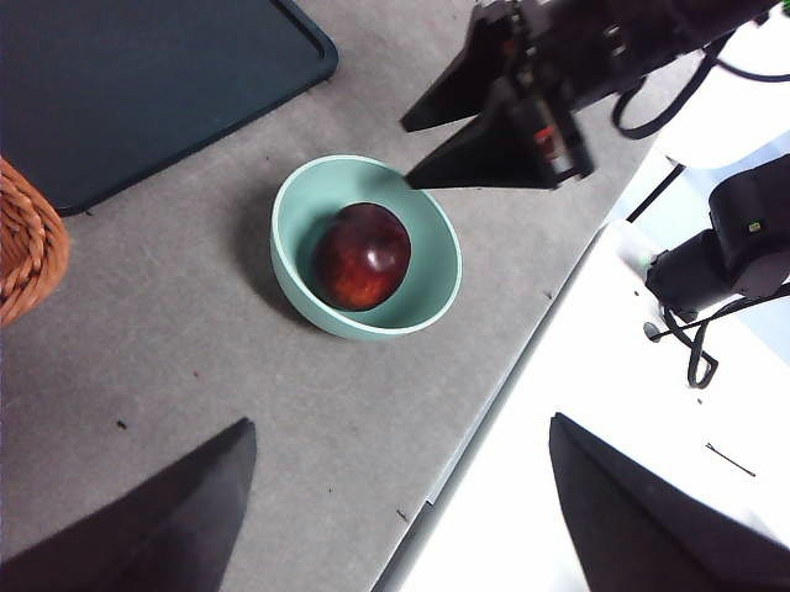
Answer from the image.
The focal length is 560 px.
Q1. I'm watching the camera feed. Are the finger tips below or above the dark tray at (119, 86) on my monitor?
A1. below

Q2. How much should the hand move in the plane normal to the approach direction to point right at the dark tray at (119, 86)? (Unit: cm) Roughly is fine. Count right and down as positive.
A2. -18, -7

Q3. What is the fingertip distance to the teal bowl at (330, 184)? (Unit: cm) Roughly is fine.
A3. 26

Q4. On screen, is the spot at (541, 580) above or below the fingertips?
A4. below

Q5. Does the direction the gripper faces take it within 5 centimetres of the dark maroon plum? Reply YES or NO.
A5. YES

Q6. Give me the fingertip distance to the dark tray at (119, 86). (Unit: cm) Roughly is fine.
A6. 34

